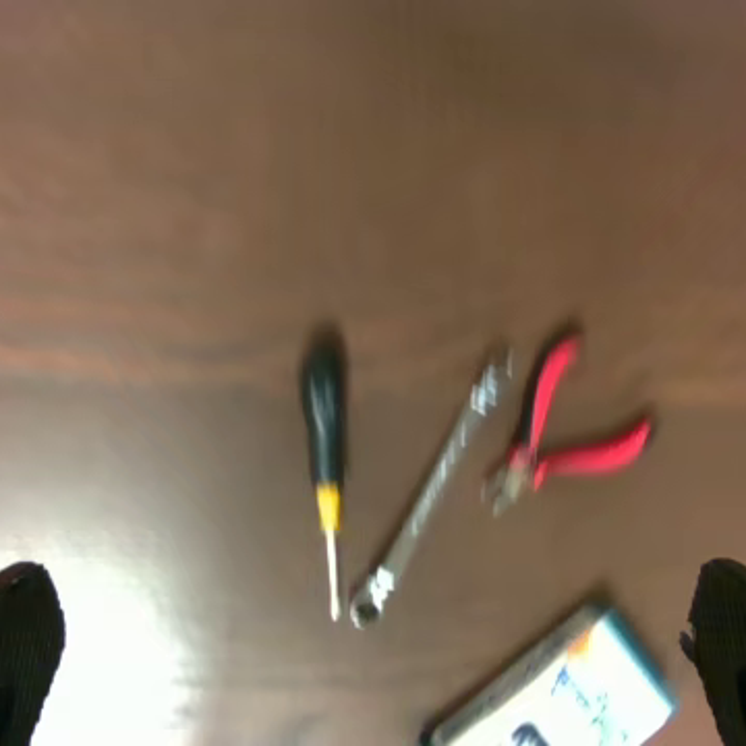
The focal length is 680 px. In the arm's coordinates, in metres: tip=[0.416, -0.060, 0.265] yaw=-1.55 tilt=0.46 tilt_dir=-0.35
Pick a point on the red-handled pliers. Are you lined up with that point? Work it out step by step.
Red-handled pliers: at (601, 456)
Spot straight below the gripper: (277, 432)
Error right in the picture ≈ 0.182 m
Error up in the picture ≈ -0.015 m
Picture right, in the arm's axes = (cos(yaw), sin(yaw)) = (cos(-1.55), sin(-1.55)) = (0.021, -1.000)
Picture up, in the arm's axes = (-sin(yaw), cos(yaw)) = (1.000, 0.021)
Move = error right × picture right + error up × picture up = 0.182 × (0.021, -1.000) + (-0.015) × (1.000, 0.021) = (-0.011, -0.182) m
Target = tip + move = (0.416, -0.060) + (-0.011, -0.182) = (0.405, -0.242) m
Distance to move = √((-0.011)² + (-0.182)²) = 0.182 m
Lined up (within 0.02 m)? 0.182 ≥ 0.02, so no
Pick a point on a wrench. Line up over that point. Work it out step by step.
Wrench: at (496, 380)
Spot straight below the gripper: (277, 432)
Error right in the picture ≈ 0.122 m
Error up in the picture ≈ 0.028 m
Picture right, in the arm's axes = (cos(yaw), sin(yaw)) = (cos(-1.55), sin(-1.55)) = (0.021, -1.000)
Picture up, in the arm's axes = (-sin(yaw), cos(yaw)) = (1.000, 0.021)
Move = error right × picture right + error up × picture up = 0.122 × (0.021, -1.000) + 0.028 × (1.000, 0.021) = (0.031, -0.121) m
Target = tip + move = (0.416, -0.060) + (0.031, -0.121) = (0.447, -0.181) m
Distance to move = √(0.031² + (-0.121)²) = 0.125 m
Lined up already (within 0.02 m)? 0.125 ≥ 0.02, so no
